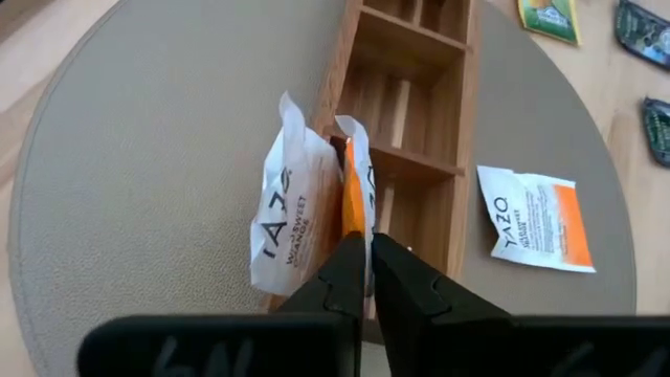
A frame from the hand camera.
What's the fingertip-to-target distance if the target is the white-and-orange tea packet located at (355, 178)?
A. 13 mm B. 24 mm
B. 24 mm
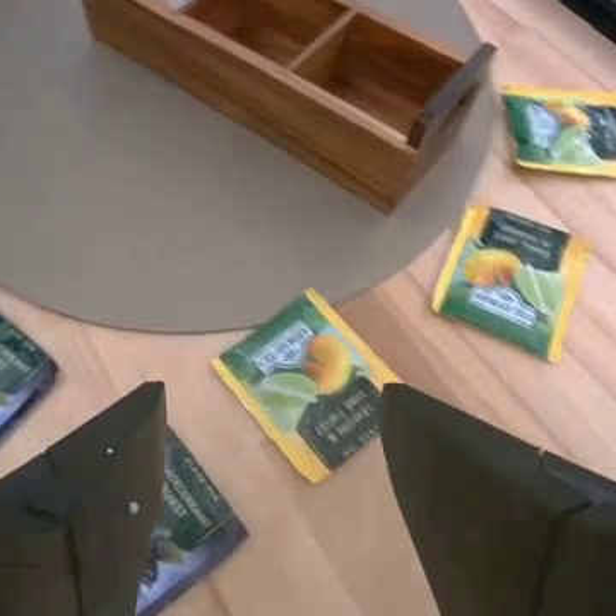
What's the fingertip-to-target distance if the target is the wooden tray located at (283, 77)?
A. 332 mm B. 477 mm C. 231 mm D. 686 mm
C. 231 mm
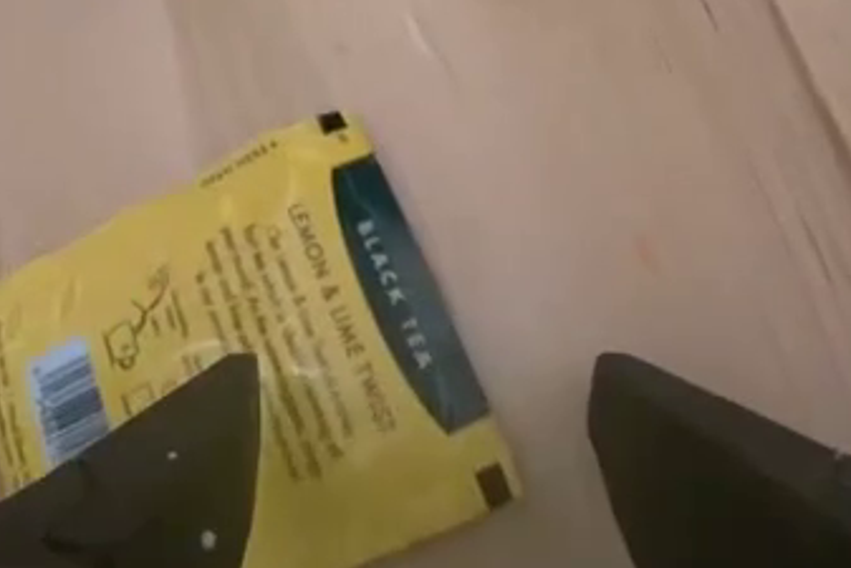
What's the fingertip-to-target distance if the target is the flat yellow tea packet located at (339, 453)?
16 mm
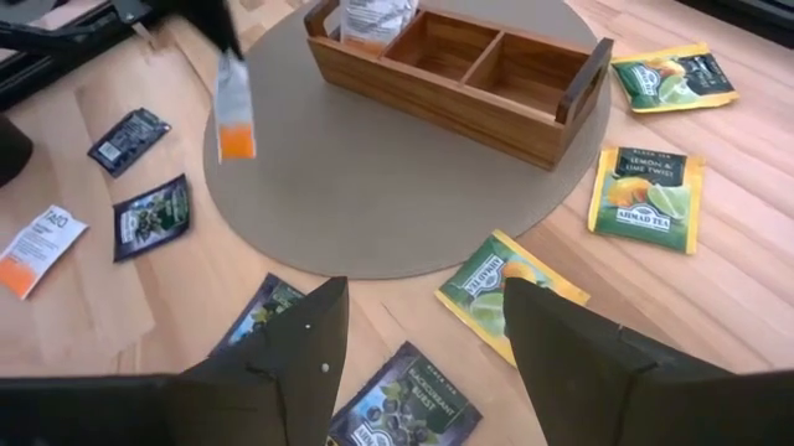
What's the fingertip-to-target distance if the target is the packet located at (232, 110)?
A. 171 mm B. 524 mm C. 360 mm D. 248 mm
D. 248 mm
